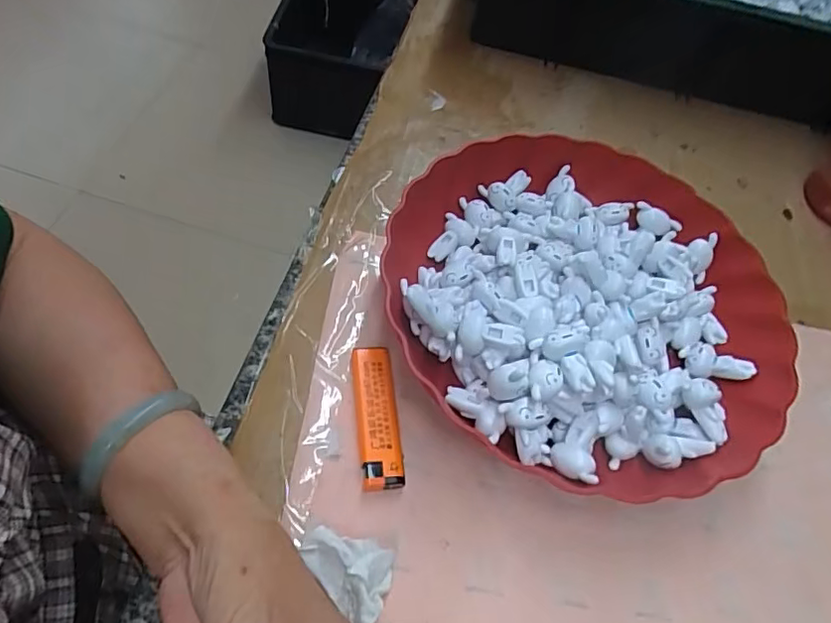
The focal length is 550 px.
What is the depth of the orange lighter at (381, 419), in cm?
31.5
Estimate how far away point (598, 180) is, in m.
0.323
